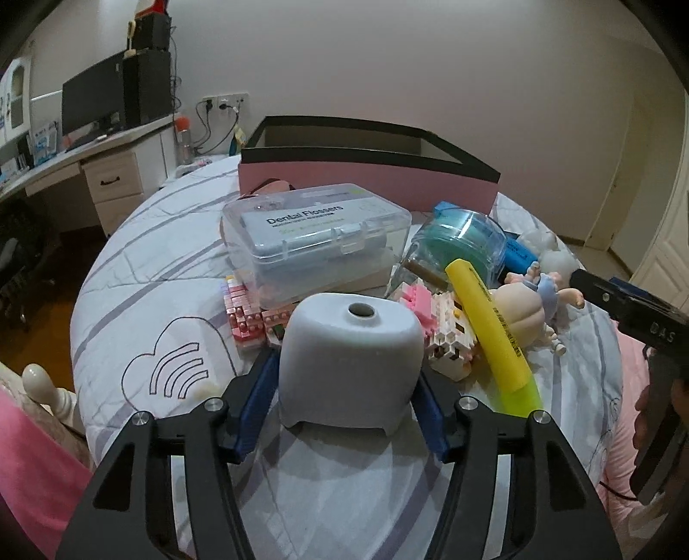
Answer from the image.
(1) distance from camera to the teal jar at pixel (461, 241)?
A) 3.8 inches B) 6.3 inches C) 17.3 inches D) 10.4 inches
Solution: B
(2) What's the camera depth reading for the white dome-shaped holder at pixel (351, 358)?
A) 12.9 inches B) 1.6 inches C) 6.5 inches D) 3.2 inches
Solution: D
(3) In this picture, how far from the camera is the yellow marker at pixel (491, 336)?
A) 4.3 inches B) 2.5 inches C) 1.5 inches D) 0.9 inches
Solution: A
(4) the doll at pixel (526, 306) vs point (120, 204), which is further away
A) point (120, 204) B) the doll at pixel (526, 306)
Solution: A
(5) Point (544, 296) vs point (379, 336): how much deeper into the scene is the first?
A) 2.0 inches B) 1.1 inches
Solution: A
(6) does the camera sit more than 100 inches from point (200, 138)
A) No B) Yes
Solution: A
